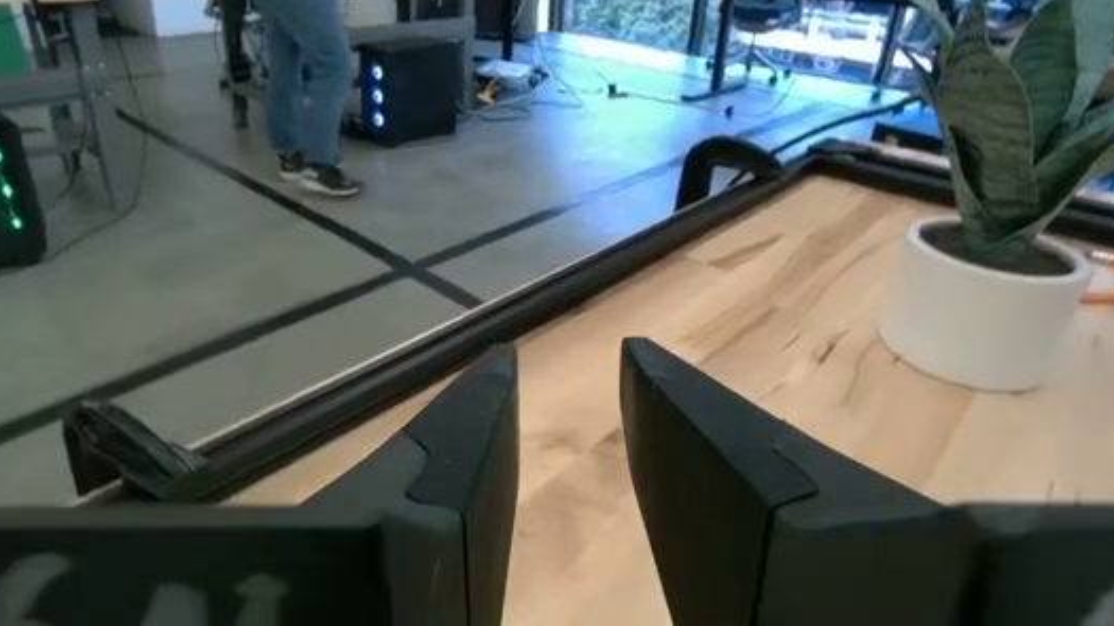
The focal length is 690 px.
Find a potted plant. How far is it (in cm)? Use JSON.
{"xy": [989, 283], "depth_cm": 38.4}
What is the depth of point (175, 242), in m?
2.572
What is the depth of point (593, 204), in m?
3.051
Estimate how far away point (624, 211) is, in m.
3.020
